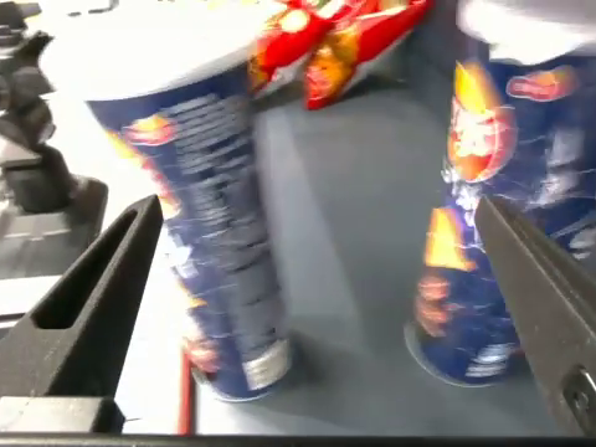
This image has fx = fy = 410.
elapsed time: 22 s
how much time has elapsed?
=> 22 s
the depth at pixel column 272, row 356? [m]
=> 0.230 m
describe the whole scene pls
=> Two dark blue cylinders with pale lids and colorful printed labels stand on a grey surface. Shiny red and yellow packages lie behind them, and some dark equipment is at the left. Dark gripper fingers come in from both sides, and the image is a bit blurry.
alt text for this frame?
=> Two blue cylindrical containers with pale lids seen between dark gripper fingers.
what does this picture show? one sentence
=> A gripper's view of two upright blue canisters on a grey surface, with red and yellow packaging in the background.
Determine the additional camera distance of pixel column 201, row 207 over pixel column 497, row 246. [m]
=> 0.034 m
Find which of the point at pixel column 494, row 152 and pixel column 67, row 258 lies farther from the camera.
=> pixel column 67, row 258
